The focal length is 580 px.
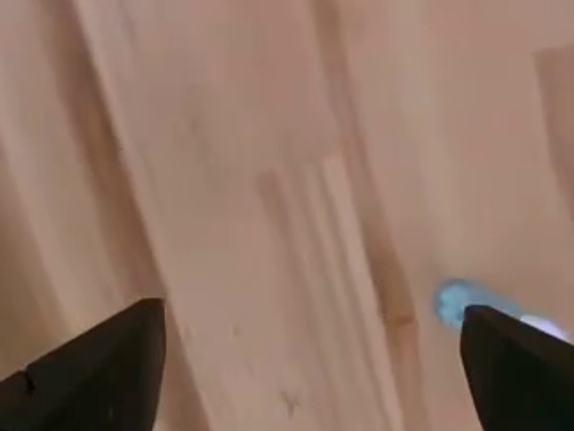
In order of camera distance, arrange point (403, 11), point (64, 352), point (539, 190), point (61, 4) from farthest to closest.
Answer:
1. point (539, 190)
2. point (403, 11)
3. point (61, 4)
4. point (64, 352)

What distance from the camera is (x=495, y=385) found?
96mm

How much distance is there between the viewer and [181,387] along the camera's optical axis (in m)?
0.256

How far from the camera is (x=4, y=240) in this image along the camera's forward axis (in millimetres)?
231

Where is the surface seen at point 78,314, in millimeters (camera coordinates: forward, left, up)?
(241, 89, -43)

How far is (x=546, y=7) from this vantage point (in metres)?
0.260

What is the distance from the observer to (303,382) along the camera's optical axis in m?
0.267

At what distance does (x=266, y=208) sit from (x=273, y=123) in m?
0.036

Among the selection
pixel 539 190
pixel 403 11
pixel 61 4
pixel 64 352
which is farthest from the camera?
pixel 539 190

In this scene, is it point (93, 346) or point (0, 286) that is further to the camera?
point (0, 286)

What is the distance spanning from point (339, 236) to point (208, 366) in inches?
3.27

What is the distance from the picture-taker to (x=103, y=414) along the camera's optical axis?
0.077 meters

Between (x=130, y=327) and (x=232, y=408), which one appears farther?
(x=232, y=408)

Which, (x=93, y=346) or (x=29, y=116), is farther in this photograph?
(x=29, y=116)

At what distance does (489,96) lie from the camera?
262mm

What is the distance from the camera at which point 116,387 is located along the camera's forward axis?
8.2cm

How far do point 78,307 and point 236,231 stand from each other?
0.075 meters

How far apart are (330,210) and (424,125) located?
56 millimetres

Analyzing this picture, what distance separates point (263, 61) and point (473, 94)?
0.315 ft

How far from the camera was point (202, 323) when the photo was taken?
0.253 meters

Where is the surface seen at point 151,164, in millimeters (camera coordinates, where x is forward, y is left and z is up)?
(238, 56, 21)

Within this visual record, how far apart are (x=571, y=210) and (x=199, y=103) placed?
0.601 ft

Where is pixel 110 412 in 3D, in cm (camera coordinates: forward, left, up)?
(8.0, 2.5, -2.8)
